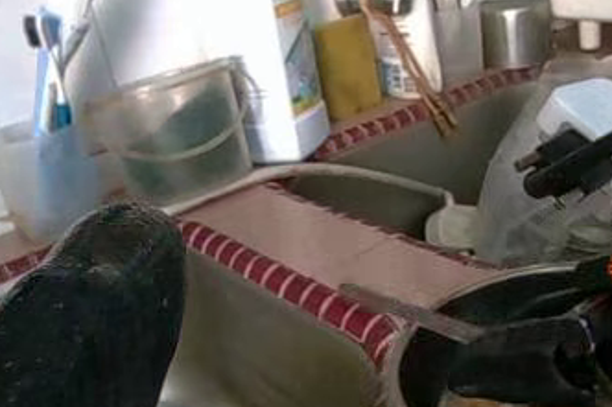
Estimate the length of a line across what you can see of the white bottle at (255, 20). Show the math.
Real size ≈ 8.6 cm
Opposite edges: (199, 30), (303, 13)
Apparent size = √((303 − 199)² + (30 − 13)²) = 105 px
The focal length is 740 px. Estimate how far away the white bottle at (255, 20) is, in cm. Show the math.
Distance = focal length × real size ÷ apparent size = 740 × 8.6 ÷ 105 = 60.6 cm
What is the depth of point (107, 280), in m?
0.08
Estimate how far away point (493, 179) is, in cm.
72.3
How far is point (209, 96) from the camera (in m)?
0.55
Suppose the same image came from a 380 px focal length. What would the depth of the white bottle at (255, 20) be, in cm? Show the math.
Distance = focal length × real size ÷ apparent size = 380 × 8.6 ÷ 105 = 31.1 cm
